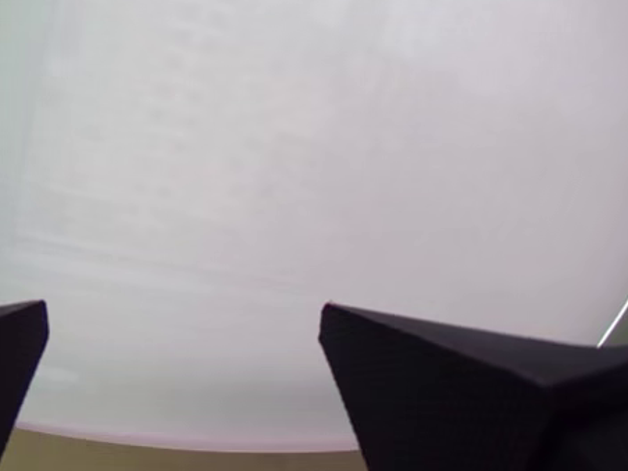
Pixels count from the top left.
the depth at the surface at (486, 61)?
(a) 33.3 centimeters (b) 111.7 centimeters (c) 74.6 centimeters (d) 49.9 centimeters
d
The surface at (392, 242) or the surface at (182, 57), farther from camera?
(a) the surface at (392, 242) (b) the surface at (182, 57)
a
How far away does the surface at (516, 81) sit from the point where this was shot?
(a) 87.1 centimeters (b) 52.8 centimeters (c) 32.0 centimeters (d) 19.4 centimeters
b
Depth to the surface at (128, 11), please.
(a) 9.5 centimeters (b) 17.9 centimeters (c) 33.5 centimeters (d) 5.1 centimeters
c
